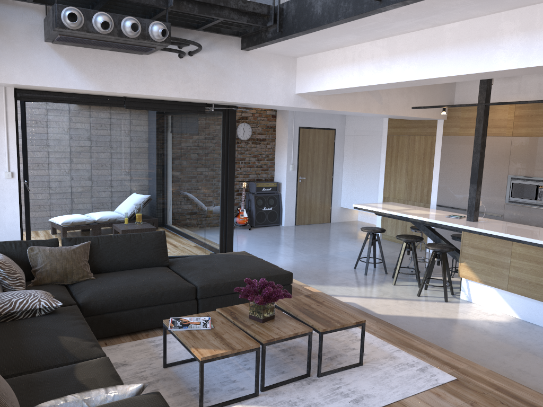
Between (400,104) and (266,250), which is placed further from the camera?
(266,250)

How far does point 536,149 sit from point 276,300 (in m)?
5.04

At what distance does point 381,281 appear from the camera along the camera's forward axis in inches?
248

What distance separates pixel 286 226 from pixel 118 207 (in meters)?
4.70

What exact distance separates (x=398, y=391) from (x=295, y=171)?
23.8 feet

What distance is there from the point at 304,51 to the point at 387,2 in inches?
79.3

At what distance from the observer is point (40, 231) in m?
5.82

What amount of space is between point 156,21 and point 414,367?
3.66m

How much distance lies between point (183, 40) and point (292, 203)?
5.80 m

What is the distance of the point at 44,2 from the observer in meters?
4.38

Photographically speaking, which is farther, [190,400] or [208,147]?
[208,147]

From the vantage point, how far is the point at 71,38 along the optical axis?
423cm

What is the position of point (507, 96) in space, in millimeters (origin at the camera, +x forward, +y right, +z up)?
(6959, 3488, 1688)

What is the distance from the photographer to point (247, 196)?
995 cm

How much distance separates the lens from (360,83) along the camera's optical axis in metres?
5.04

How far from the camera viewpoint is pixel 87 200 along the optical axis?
233 inches

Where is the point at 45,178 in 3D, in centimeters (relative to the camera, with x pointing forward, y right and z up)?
(575, -276, 39)

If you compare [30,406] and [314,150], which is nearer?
[30,406]

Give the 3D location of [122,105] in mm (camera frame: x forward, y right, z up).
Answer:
(5390, -1705, 1210)

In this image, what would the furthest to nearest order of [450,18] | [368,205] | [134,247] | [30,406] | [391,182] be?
[391,182] > [368,205] > [134,247] > [450,18] > [30,406]

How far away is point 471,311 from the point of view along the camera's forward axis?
207 inches

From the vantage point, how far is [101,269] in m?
4.27

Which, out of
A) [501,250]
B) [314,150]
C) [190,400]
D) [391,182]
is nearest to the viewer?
[190,400]
